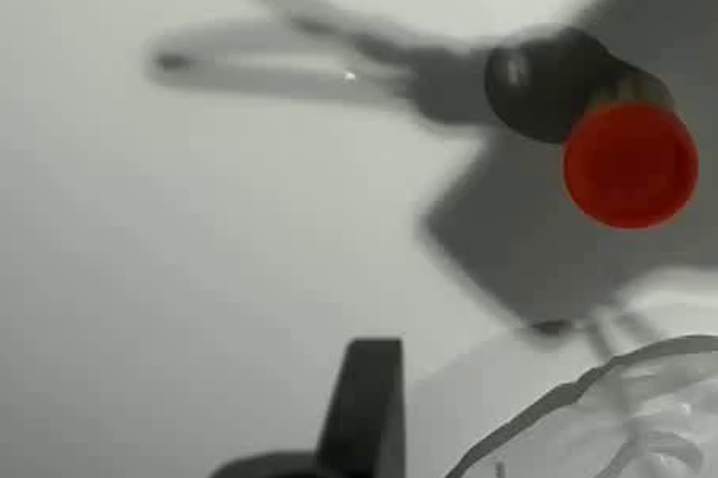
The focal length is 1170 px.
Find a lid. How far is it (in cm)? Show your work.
Position in the image: (632, 160)
Edges: (564, 165), (696, 165)
Size in pixels = 696 − 564 = 132 px
True size ≈ 5.1 cm
Distance = focal length × true size / size in pixels = 1170 × 5.1 / 132 = 45.2 cm
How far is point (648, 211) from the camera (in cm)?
45.5
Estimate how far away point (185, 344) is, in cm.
57.0
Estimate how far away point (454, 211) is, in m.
0.519
